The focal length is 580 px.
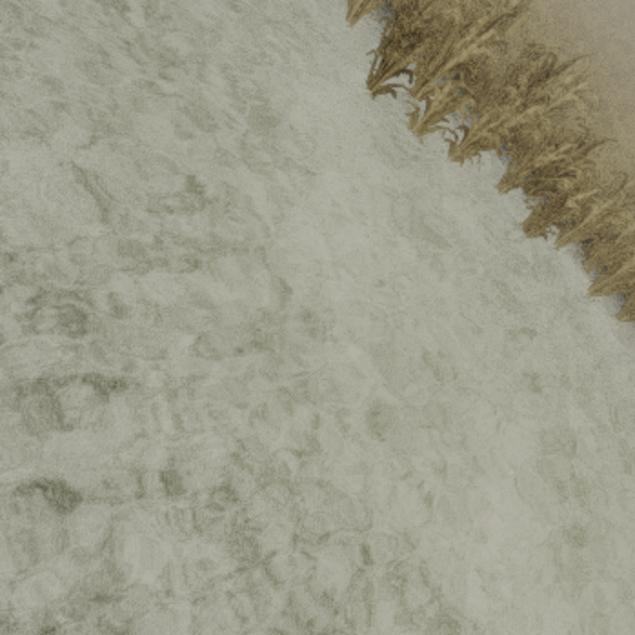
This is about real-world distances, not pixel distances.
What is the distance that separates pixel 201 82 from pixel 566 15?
42.6 feet

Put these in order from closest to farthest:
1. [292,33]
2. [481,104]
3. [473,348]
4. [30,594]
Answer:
[30,594] → [473,348] → [292,33] → [481,104]

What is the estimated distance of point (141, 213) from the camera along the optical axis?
5.14 m

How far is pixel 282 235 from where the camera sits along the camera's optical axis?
594 cm

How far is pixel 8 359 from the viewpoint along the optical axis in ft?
13.6

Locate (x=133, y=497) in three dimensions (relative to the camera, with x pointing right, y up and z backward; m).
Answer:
(-1.16, -1.17, -4.18)

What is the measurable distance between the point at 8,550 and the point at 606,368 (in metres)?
7.36

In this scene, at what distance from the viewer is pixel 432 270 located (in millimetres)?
7000

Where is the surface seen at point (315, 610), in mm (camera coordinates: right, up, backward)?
(30, -2130, -4500)

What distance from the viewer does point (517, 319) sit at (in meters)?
7.46

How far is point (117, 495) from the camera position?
4.14 m

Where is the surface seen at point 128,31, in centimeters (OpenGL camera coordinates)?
(-183, 286, -595)

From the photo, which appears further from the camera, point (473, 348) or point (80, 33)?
point (473, 348)

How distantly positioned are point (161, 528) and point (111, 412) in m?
0.85

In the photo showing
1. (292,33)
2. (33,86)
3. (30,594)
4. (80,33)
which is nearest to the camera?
(30,594)

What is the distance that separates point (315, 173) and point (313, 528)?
12.3 feet

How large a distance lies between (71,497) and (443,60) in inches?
266

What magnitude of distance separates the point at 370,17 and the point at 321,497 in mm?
7258

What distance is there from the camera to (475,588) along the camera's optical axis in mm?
5354

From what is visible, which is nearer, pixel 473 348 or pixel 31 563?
pixel 31 563

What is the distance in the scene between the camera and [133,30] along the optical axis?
6.00 meters

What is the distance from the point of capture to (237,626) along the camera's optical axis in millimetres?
4188

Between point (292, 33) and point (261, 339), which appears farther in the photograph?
point (292, 33)
